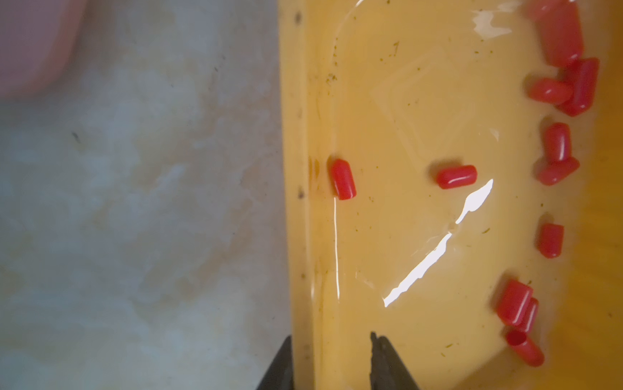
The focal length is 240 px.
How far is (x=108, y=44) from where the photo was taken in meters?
0.107

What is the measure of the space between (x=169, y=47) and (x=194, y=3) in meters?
0.020

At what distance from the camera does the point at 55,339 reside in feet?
0.415

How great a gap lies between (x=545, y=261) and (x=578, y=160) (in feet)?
0.177

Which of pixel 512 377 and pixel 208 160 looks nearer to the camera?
pixel 208 160

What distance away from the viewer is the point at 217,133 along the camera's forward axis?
4.50 inches

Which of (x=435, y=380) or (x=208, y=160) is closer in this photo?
(x=208, y=160)

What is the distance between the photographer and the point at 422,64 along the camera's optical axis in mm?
110

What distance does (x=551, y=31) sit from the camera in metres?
0.108

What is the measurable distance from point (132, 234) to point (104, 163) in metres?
0.032

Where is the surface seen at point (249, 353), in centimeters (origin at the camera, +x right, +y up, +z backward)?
(-3.4, -8.2, -13.3)

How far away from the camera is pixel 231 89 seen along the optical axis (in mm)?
111

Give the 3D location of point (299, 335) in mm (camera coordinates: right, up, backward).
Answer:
(-3, -34, -62)

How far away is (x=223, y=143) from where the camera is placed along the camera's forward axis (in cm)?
11.5

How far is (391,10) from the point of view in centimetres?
10.6

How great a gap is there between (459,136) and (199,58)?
12.4 cm

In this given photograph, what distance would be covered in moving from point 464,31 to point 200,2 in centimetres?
11.6

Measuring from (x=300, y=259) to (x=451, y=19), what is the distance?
0.120m

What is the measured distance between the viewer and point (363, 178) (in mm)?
116

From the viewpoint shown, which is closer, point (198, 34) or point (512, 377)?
point (198, 34)

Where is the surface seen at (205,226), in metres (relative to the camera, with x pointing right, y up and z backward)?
(-0.052, -0.015, -0.121)
